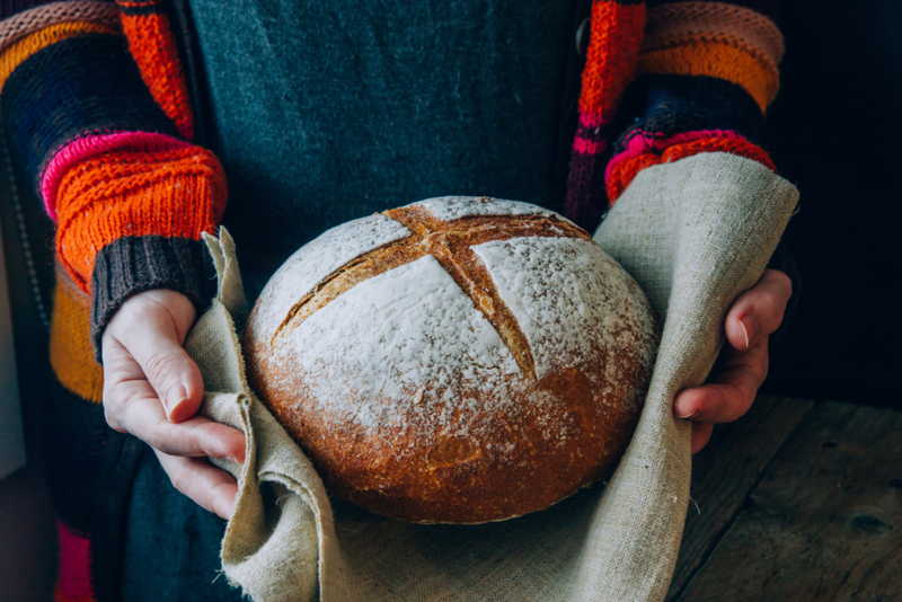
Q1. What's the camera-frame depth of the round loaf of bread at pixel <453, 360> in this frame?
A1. About 37.3 cm.

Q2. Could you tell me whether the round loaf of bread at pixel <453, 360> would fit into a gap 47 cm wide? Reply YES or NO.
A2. YES.

